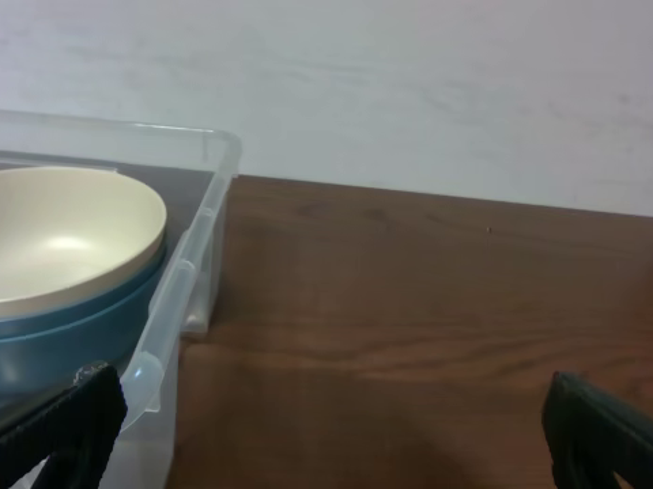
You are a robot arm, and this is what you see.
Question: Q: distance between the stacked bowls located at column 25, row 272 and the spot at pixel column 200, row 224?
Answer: From the stacked bowls located at column 25, row 272 to the spot at pixel column 200, row 224 it is 18.3 cm.

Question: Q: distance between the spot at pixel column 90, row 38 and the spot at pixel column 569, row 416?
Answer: From the spot at pixel column 90, row 38 to the spot at pixel column 569, row 416 it is 60.7 cm.

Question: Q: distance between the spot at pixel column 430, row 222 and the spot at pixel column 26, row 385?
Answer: From the spot at pixel column 430, row 222 to the spot at pixel column 26, row 385 it is 44.9 cm.

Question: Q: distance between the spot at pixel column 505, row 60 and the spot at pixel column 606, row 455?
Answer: From the spot at pixel column 505, row 60 to the spot at pixel column 606, row 455 it is 54.7 cm.

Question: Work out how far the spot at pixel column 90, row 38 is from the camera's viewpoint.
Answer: The z-distance from the camera to the spot at pixel column 90, row 38 is 51.6 cm.

